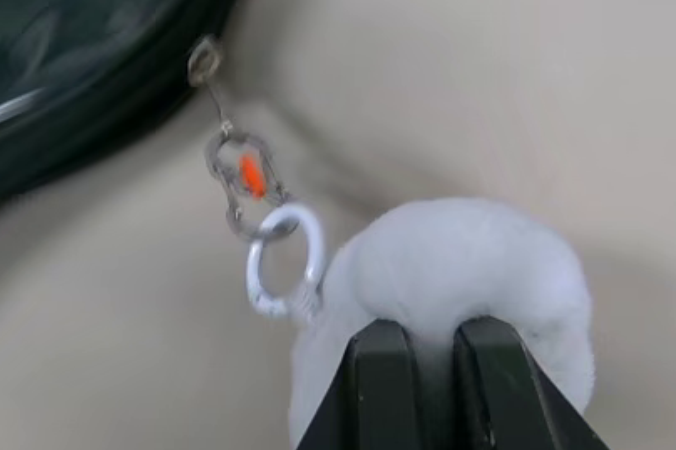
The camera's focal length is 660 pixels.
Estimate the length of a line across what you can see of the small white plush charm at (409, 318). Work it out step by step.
Actual size ≈ 4.6 cm
Edges: (299, 333), (589, 295)
Size in the image = √((589 − 299)² + (333 − 295)²) = 292 px
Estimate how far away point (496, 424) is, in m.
0.07
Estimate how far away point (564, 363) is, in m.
0.10
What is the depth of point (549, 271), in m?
0.10
